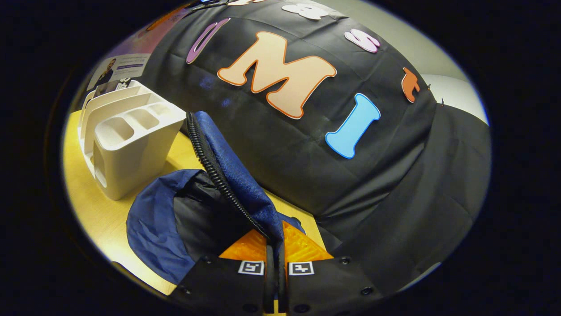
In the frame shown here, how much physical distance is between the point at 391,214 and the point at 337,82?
78.1 cm

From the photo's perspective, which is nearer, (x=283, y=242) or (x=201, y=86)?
(x=283, y=242)

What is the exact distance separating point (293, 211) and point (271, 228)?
0.526m

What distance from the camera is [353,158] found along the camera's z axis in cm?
54.3

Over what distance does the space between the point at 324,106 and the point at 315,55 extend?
0.238m

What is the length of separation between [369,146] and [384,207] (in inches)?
16.88

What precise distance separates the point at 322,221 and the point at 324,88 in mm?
691

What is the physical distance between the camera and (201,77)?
1.428 ft

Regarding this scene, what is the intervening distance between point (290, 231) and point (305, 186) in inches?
19.46

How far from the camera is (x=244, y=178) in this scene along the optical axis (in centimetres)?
9.7

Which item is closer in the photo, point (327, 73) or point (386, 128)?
point (327, 73)

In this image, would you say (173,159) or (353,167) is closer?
(173,159)

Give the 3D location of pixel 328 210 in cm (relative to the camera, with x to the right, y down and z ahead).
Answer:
(23.4, 29.0, 62.8)

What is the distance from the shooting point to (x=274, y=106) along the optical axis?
476 millimetres

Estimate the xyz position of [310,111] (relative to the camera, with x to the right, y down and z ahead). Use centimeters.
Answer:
(10.7, -18.9, 48.3)

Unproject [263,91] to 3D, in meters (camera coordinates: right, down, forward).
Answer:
(-0.060, -0.268, 0.457)

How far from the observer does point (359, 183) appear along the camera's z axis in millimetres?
582

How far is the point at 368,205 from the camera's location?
626 millimetres

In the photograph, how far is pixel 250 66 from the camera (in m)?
0.415

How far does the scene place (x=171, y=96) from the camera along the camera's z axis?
1.532 ft

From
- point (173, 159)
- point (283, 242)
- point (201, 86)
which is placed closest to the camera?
point (283, 242)

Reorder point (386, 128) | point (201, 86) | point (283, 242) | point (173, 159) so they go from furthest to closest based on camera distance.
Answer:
point (386, 128) > point (201, 86) > point (173, 159) > point (283, 242)

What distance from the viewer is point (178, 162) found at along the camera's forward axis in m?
0.398
